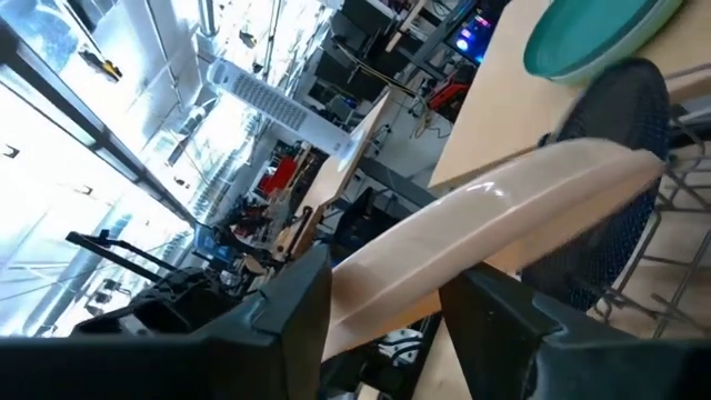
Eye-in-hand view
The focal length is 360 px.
range to pixel (554, 73)	60cm.
estimated depth of pixel (518, 190)	9cm.
est. distance pixel (518, 190) to pixel (171, 222)	456cm.
pixel (342, 89) to pixel (166, 287) depth separation	401cm.
